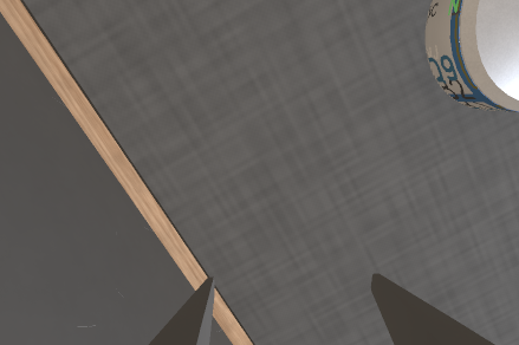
how far left or right do the fingers have to go to be in line with the surface at [15, 329] Answer: 30.4 centimeters to the left
Advance the TCP 30 centimeters along its approach direction: would it remain short of the surface at [15, 329]? Return a boolean. Answer: False
I need the distance from the fingertips to the surface at [203, 28]. Answer: 12.8 centimeters
Determine the vertical component, in the gripper camera image, of the surface at [15, 329]'s offset from the gripper's pointing line. Answer: 21.3 centimeters down
